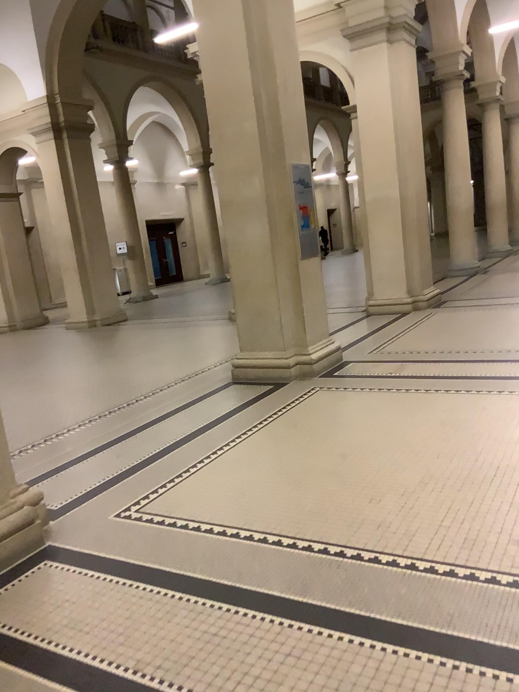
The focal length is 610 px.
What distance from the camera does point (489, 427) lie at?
3.97 m

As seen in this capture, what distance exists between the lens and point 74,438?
15.7ft

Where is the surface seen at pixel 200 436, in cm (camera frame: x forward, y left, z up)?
(456, 45, -68)

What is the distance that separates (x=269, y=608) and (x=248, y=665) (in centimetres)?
31

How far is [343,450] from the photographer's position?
3.94 m

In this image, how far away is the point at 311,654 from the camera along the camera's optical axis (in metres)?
2.09

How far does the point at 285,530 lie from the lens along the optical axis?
2.96 m

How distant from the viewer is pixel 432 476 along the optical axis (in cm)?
337

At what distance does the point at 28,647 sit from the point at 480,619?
168 cm

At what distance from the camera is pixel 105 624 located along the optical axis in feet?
7.86

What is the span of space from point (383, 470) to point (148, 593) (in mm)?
1567

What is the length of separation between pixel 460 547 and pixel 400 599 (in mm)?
444

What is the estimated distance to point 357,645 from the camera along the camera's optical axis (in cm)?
209

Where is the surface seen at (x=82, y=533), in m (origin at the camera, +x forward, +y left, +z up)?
(3.20, 0.94, -0.99)

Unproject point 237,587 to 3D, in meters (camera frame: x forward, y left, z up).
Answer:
(2.53, 0.09, -1.01)

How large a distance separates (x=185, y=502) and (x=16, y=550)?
0.91 meters

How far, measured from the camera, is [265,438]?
4329mm

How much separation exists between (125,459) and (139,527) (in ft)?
3.64
